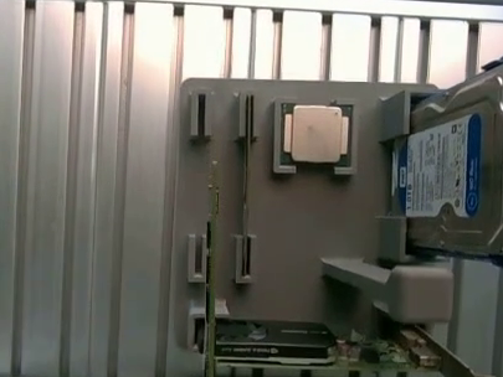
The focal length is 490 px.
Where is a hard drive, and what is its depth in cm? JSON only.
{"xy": [475, 181], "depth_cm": 27.4}
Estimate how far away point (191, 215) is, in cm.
38.9
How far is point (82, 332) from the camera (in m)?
0.40
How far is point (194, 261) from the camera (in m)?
0.38
